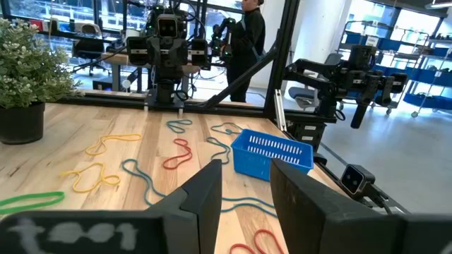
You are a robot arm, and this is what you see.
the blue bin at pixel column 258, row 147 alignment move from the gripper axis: 5.9cm to the right, then 16.3cm down.
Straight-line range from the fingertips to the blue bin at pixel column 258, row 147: 42.3cm.
